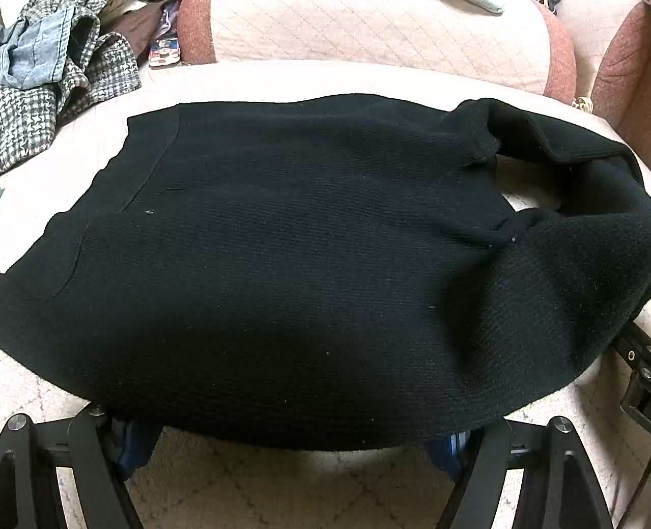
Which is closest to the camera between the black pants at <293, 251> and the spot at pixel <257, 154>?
The black pants at <293, 251>
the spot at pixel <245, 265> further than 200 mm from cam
Nope
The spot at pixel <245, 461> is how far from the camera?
Roughly 85 mm
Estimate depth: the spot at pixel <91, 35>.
Roughly 276 mm
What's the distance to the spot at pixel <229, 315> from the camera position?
Roughly 100 mm
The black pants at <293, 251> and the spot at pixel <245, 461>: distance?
Roughly 80 mm
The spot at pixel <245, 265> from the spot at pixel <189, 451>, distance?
Roughly 73 mm
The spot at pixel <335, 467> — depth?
Roughly 87 mm
